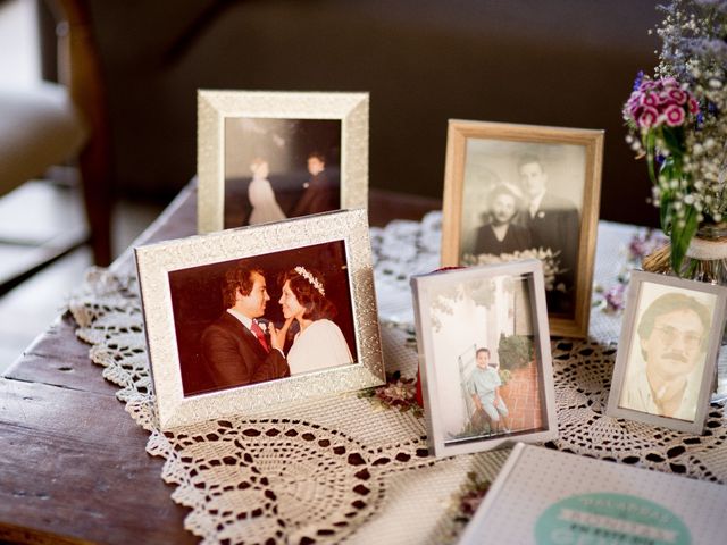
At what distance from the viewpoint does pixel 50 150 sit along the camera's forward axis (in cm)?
188

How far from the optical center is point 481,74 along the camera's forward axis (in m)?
2.24

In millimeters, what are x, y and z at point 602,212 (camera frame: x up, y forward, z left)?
(150, 2316, -601)

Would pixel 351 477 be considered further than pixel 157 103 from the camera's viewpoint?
No

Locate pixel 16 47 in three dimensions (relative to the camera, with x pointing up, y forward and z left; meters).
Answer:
(0.82, 3.34, 1.26)

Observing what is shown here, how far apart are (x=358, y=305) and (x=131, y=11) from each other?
1691mm

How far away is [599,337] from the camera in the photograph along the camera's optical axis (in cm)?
119

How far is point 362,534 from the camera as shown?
0.84 m

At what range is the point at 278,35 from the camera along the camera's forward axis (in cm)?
232

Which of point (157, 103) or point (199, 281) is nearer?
point (199, 281)

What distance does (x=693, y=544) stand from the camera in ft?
2.69

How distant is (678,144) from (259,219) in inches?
22.8

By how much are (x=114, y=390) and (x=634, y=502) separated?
58 centimetres

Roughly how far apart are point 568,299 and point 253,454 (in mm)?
463

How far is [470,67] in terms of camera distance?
2238 millimetres

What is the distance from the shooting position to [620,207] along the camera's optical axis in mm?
2299

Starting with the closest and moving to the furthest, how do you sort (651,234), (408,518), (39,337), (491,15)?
1. (408,518)
2. (39,337)
3. (651,234)
4. (491,15)

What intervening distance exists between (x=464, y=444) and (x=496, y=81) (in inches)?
57.1

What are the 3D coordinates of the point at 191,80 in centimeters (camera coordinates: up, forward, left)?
(51, 246, 46)

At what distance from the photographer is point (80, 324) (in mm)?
1189

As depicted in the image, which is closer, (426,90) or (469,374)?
(469,374)

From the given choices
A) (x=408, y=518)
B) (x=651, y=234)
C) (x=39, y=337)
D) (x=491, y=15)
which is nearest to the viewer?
(x=408, y=518)

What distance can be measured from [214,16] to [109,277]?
4.13ft
